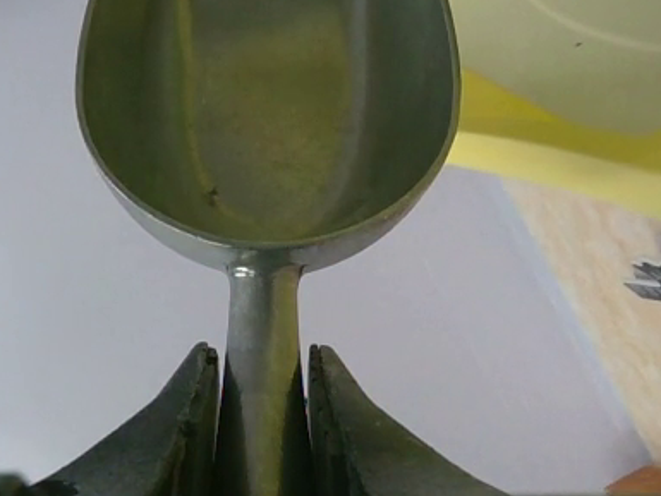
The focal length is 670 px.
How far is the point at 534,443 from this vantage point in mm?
652

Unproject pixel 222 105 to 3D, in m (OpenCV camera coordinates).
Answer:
(-0.029, -0.037, 0.175)

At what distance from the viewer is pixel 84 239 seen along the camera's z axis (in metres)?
0.613

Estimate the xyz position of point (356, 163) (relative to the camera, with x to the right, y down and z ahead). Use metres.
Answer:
(0.006, -0.021, 0.169)

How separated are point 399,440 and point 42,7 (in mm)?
626

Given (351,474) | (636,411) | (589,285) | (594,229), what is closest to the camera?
(351,474)

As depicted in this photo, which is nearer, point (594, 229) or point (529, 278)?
point (594, 229)

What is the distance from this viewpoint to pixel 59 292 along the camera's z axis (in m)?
0.613

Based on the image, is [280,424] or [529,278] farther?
[529,278]

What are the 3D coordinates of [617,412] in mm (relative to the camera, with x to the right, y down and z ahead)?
(265, 154, 644)

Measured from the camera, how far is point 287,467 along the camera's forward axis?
0.113 metres

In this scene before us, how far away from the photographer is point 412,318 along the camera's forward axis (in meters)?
0.639

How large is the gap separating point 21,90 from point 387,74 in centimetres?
53.4

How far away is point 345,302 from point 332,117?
468 millimetres

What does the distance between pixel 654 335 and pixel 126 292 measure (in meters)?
0.438

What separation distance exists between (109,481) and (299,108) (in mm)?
122

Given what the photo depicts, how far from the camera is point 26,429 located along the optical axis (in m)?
0.616

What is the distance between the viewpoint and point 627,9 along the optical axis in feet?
0.863

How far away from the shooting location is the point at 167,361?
0.625m

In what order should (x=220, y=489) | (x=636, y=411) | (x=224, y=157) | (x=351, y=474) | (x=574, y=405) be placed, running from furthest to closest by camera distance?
(x=574, y=405) > (x=636, y=411) > (x=224, y=157) > (x=220, y=489) > (x=351, y=474)

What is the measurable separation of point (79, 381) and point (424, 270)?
344 mm

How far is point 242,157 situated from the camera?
6.75 inches
